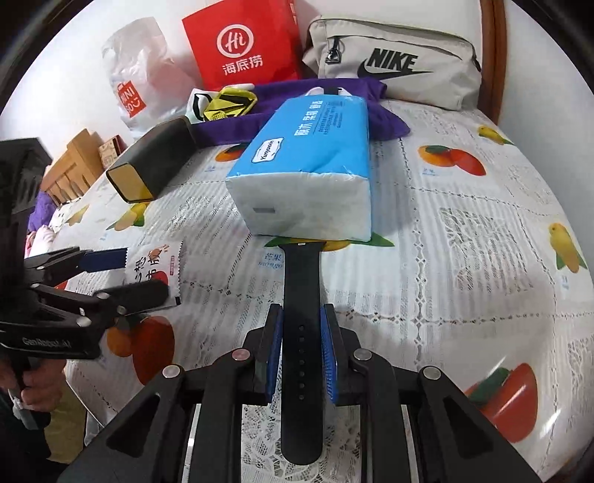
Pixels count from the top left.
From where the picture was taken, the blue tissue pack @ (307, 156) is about 0.12 metres away.
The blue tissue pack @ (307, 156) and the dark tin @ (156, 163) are 0.22 metres apart.
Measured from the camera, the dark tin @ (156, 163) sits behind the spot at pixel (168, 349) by 0.10 metres.
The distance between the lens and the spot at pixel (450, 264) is 0.13 metres.
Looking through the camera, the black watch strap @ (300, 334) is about 0.11 metres away.
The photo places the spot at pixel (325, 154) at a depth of 0.12 metres.
